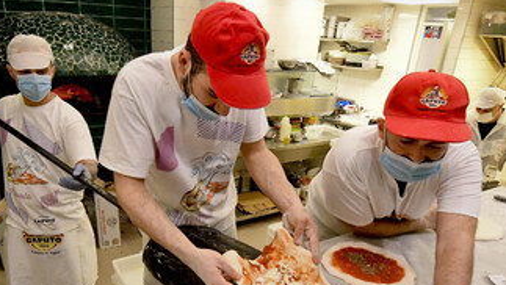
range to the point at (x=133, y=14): 2.73 m
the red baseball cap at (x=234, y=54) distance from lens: 0.94 m
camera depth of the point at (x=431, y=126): 1.07 m
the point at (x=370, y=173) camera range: 1.27 m
